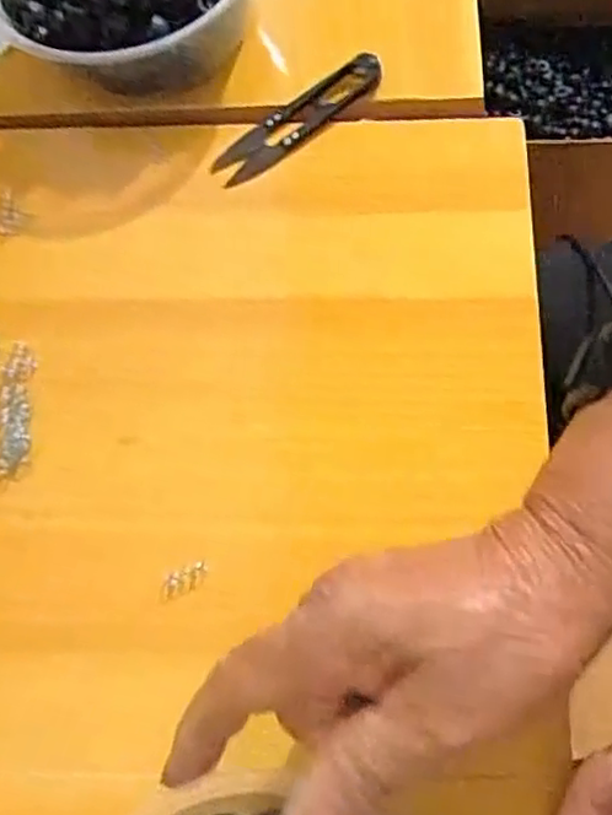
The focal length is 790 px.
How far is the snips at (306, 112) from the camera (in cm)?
40.8
